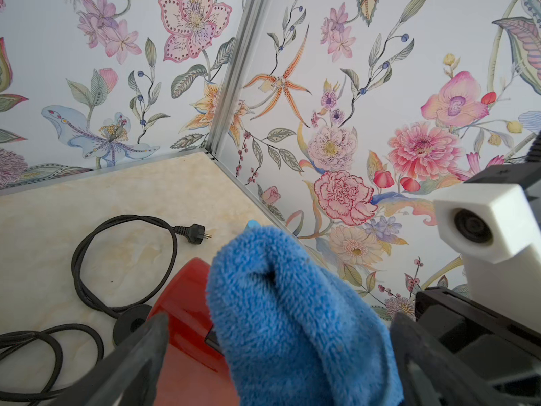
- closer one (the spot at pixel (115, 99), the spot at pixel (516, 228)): the spot at pixel (516, 228)
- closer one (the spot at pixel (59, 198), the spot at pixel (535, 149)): the spot at pixel (535, 149)
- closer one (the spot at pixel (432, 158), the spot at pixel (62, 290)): the spot at pixel (62, 290)
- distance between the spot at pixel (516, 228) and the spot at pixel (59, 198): 23 inches
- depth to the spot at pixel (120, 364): 3 inches
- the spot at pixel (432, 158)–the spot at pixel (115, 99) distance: 25 inches
